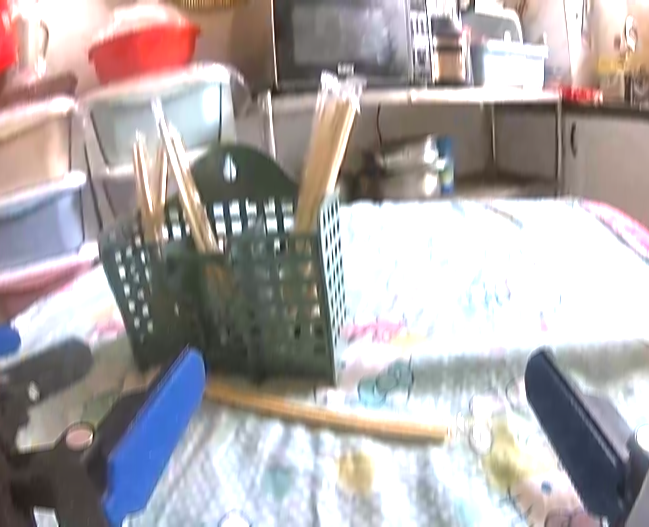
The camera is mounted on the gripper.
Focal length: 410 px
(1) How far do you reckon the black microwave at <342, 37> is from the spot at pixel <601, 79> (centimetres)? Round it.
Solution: 145
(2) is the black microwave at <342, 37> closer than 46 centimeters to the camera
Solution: No.
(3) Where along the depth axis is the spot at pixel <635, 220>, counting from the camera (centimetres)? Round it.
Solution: 113
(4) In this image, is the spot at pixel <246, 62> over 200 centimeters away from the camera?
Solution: No.
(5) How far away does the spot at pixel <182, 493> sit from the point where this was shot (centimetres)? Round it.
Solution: 19
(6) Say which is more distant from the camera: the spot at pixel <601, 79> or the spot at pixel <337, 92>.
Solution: spot at pixel <601, 79>
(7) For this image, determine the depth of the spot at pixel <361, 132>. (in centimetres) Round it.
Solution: 136
